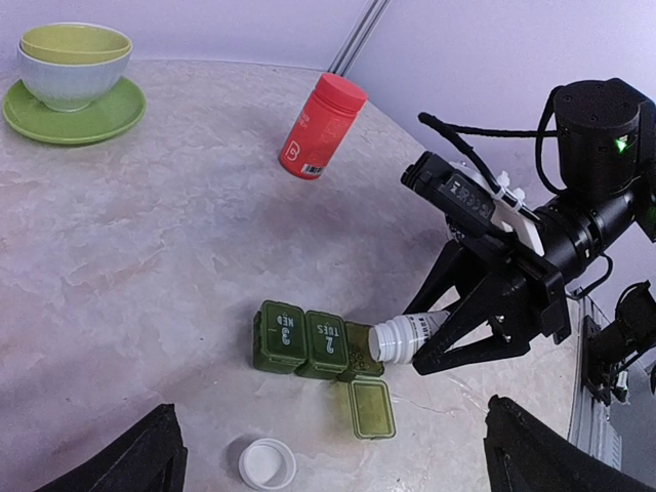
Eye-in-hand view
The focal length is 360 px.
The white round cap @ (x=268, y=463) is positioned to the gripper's left.
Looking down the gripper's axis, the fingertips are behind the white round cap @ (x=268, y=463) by 4.0 cm.
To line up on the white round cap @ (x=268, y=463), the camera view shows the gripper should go down.
